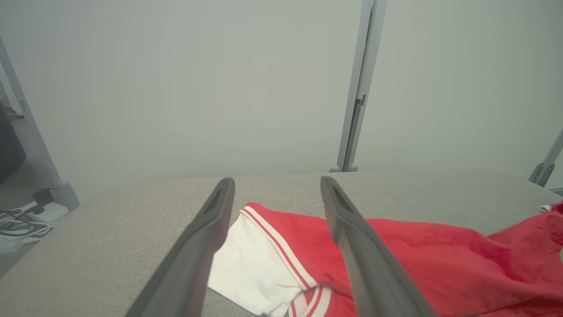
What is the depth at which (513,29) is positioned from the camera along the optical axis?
66.4 centimetres

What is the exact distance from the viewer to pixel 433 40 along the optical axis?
0.66 metres

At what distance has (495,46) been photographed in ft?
2.25

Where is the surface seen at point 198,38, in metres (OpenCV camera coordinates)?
(-0.228, -0.355, 0.580)

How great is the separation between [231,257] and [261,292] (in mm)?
64

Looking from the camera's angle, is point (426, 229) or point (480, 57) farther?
point (480, 57)

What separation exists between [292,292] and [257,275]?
0.153 feet

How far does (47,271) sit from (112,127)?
50.7 centimetres

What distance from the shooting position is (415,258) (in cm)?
24.3

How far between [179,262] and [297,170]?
2.451ft

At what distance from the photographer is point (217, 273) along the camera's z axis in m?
0.26

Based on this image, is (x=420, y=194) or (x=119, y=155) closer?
(x=420, y=194)

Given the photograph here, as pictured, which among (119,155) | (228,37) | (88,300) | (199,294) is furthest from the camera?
(119,155)

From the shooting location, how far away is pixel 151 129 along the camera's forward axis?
2.178ft

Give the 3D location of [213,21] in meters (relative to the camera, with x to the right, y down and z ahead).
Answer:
(-0.184, -0.394, 0.569)

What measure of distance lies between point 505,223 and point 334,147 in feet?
1.66

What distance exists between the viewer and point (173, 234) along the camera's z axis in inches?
12.44

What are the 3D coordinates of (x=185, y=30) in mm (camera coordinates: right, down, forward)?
(-259, -370, 567)

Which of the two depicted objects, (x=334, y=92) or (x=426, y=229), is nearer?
(x=426, y=229)

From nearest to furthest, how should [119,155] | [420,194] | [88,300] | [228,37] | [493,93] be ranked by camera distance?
[88,300]
[420,194]
[228,37]
[119,155]
[493,93]

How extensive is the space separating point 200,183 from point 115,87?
0.42 m

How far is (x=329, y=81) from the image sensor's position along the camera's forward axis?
2.238 ft

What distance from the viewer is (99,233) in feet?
1.06
